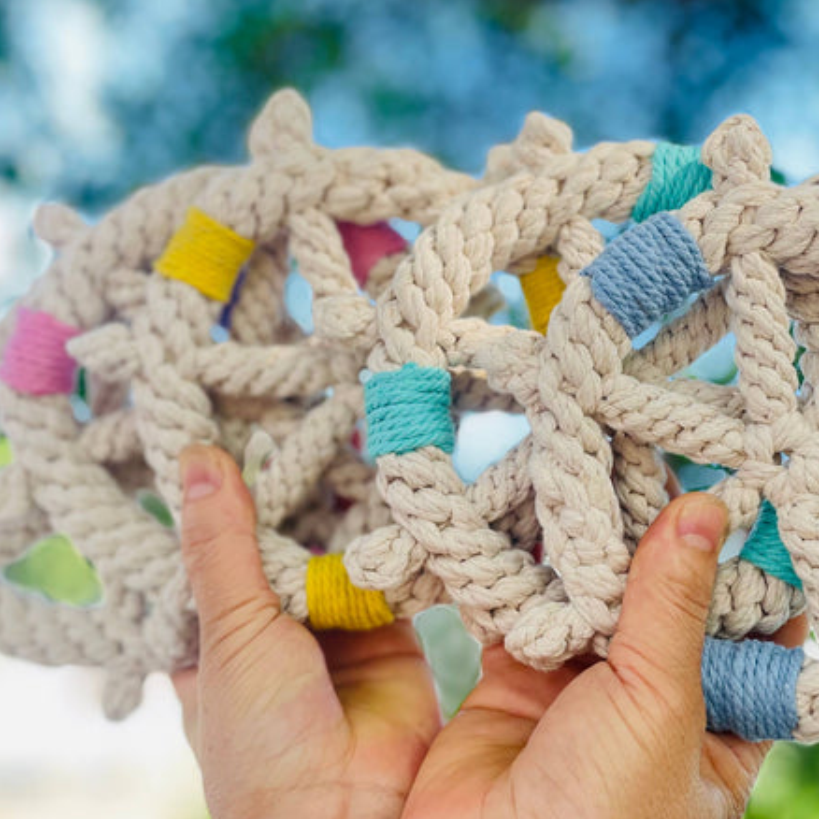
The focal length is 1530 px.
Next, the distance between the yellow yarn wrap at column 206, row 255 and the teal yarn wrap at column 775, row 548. 159mm
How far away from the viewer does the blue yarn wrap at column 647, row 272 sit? 341mm
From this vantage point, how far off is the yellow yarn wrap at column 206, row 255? 386mm
